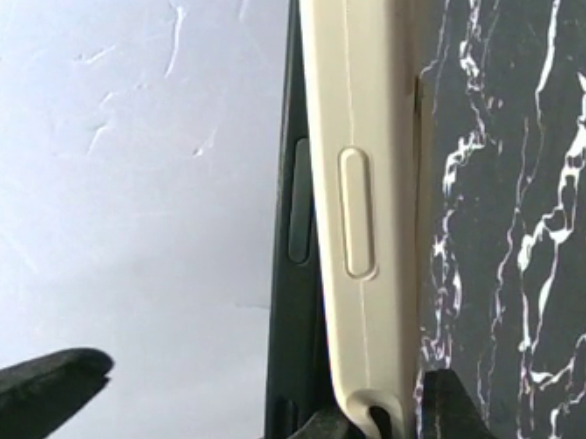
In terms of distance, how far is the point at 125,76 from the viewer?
694 millimetres

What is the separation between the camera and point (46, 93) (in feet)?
2.245

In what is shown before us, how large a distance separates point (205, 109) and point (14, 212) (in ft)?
0.600

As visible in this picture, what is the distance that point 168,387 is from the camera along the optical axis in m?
0.771

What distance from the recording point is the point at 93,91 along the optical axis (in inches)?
27.24

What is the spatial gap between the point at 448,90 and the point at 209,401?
445mm

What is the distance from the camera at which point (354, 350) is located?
0.363ft

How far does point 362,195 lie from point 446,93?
0.397m

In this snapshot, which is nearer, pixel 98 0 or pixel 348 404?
pixel 348 404

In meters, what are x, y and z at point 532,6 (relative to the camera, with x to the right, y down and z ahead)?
(0.120, -0.107, 0.376)

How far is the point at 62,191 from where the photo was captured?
0.705 metres

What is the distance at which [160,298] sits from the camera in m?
0.746

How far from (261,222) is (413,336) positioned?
643mm

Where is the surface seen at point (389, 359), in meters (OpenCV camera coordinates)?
(0.014, 0.021, 0.110)

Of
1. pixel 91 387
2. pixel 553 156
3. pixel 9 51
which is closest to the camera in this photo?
pixel 91 387

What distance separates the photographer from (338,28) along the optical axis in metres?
0.092

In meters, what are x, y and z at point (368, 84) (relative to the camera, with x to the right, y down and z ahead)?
(0.009, -0.016, 0.094)

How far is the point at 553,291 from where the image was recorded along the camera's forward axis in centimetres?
35.5

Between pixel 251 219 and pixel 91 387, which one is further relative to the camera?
pixel 251 219

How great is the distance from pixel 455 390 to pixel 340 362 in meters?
0.022

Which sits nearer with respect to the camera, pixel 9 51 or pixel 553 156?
pixel 553 156

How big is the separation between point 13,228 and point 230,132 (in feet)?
0.661

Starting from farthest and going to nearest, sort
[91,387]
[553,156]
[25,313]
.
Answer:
[25,313] > [553,156] > [91,387]
